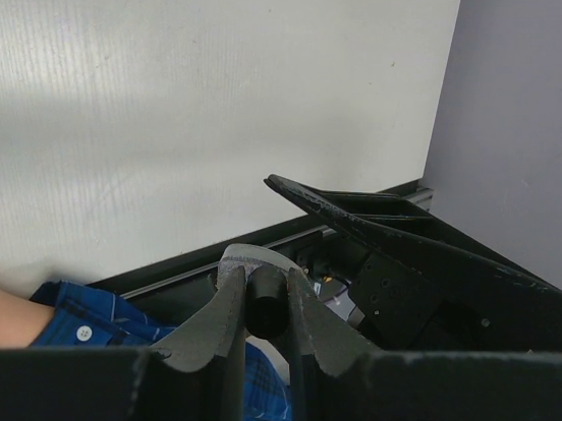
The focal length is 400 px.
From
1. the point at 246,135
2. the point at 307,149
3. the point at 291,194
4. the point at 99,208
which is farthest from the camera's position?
the point at 307,149

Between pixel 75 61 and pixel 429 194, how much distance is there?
70.6 cm

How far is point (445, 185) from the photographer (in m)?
0.825

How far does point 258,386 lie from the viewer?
0.487 m

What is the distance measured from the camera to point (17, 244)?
13.00 inches

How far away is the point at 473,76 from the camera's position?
0.737 m

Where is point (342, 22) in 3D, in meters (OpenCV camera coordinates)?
(0.077, -0.234, 0.503)

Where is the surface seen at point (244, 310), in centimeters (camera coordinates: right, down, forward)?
(-0.9, 2.4, 9.3)

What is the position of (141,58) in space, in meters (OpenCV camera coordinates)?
(-0.123, -0.133, 0.348)

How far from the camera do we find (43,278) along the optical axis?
35.3cm

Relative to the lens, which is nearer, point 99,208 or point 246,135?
point 99,208

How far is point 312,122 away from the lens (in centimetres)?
52.9

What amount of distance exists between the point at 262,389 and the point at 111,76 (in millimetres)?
388

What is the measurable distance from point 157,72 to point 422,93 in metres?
0.495

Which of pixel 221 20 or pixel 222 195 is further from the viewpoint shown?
pixel 222 195

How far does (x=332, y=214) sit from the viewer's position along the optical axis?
0.558 feet

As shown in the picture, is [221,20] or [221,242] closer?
[221,20]

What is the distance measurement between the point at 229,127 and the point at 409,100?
1.222ft

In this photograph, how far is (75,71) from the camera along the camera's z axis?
1.036ft

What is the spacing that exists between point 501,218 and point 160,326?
2.146 feet

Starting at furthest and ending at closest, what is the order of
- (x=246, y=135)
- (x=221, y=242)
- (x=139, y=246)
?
1. (x=221, y=242)
2. (x=246, y=135)
3. (x=139, y=246)

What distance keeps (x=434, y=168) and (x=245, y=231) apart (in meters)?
0.495

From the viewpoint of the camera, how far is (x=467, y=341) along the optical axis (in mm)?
154
